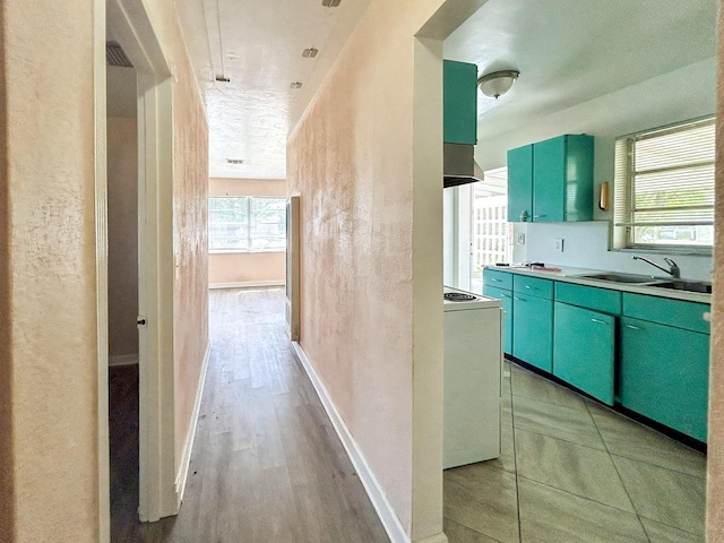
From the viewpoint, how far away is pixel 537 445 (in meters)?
2.39

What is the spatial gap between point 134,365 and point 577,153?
4.75 meters

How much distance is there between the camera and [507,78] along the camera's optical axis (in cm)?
292

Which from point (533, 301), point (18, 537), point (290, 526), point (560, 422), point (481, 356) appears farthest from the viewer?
point (533, 301)

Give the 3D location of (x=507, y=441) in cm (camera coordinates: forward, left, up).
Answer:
(244, -90, -105)

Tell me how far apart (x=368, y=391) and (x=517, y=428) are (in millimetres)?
1193

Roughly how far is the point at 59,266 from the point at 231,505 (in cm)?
161

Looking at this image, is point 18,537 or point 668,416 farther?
point 668,416

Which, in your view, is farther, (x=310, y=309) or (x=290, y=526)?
(x=310, y=309)

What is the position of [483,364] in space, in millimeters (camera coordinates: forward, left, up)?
(2199, -677, -520)

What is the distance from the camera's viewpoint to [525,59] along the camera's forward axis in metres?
2.71

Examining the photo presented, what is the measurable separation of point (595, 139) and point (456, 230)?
2.18 meters

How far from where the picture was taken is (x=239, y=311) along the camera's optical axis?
635cm

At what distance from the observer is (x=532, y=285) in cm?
352

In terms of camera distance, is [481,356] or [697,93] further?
[697,93]

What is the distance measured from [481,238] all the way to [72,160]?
5.70 metres

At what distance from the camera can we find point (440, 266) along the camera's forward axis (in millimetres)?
1559

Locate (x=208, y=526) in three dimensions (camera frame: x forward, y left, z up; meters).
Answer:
(1.74, 0.68, -1.13)

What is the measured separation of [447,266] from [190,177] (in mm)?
3822

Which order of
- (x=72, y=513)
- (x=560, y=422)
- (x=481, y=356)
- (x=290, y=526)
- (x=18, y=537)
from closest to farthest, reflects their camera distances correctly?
(x=18, y=537) < (x=72, y=513) < (x=290, y=526) < (x=481, y=356) < (x=560, y=422)

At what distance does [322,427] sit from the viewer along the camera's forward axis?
266cm

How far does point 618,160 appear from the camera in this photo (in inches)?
130

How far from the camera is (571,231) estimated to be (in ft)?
12.4
